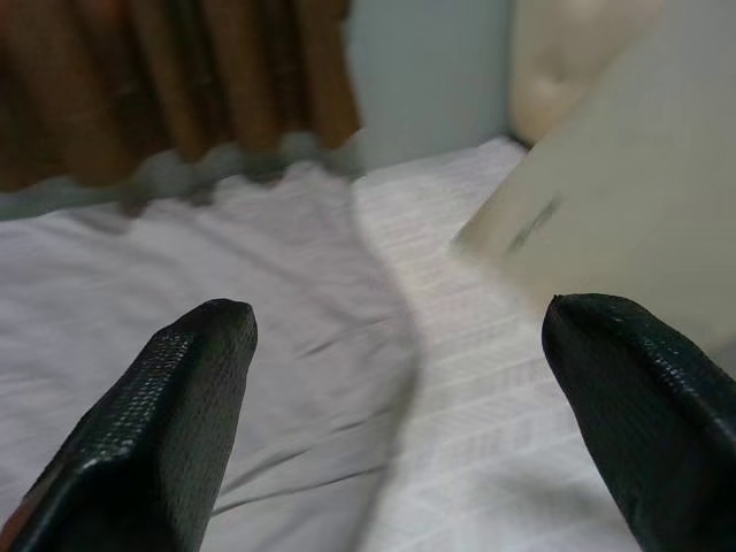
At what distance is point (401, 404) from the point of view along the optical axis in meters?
0.48

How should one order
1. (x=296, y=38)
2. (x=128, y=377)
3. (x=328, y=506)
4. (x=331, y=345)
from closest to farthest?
(x=128, y=377), (x=328, y=506), (x=331, y=345), (x=296, y=38)

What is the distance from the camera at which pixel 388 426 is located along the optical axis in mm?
426

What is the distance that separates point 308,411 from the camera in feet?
1.46

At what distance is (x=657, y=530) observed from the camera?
0.07m

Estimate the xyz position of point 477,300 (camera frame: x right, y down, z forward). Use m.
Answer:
(0.135, 0.033, 0.595)

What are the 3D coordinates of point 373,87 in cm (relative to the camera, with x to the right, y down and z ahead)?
(0.3, -37.1, 92.7)

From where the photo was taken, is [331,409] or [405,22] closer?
[331,409]

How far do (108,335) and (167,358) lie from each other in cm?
61.1

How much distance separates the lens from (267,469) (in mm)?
363

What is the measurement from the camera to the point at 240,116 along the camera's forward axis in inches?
32.27

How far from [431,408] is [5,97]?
0.89 metres

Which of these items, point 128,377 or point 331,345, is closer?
point 128,377

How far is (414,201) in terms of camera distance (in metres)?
0.84

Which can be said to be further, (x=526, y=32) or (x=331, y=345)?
(x=526, y=32)

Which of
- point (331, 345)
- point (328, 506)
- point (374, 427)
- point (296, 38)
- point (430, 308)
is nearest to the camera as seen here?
point (328, 506)

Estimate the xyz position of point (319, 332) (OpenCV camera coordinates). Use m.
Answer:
(-0.060, 0.067, 0.539)

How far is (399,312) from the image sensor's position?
0.57 meters

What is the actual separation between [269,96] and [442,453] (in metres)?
0.67

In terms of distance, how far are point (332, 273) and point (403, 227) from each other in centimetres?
18.9

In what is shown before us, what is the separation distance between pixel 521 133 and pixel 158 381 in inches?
38.69

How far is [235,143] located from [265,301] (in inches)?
15.73

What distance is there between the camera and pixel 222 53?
778mm
